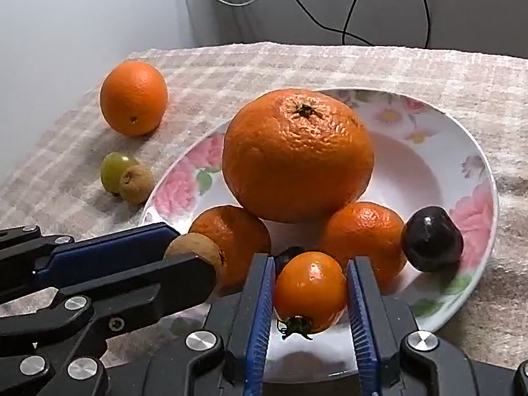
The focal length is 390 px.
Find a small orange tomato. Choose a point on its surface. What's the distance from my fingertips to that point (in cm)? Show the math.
Where the fingertips would meet: pixel (309, 276), depth ≈ 12.9 cm
Small orange tomato: pixel (309, 289), depth ≈ 11.0 cm
Forward = object depth - fingertip depth = 11.0 - 12.9 = -1.9 cm
Right of the fingertips ≈ 0.0 cm
Down from the fingertips ≈ -0.1 cm
Total distance = sqrt(forward^2 + right^2 + down^2) = sqrt((-1.9)^2 + 0.0^2 + (-0.1)^2) = 1.9 cm
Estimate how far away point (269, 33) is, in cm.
70.8
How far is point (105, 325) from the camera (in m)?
0.094
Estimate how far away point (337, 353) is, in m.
0.126
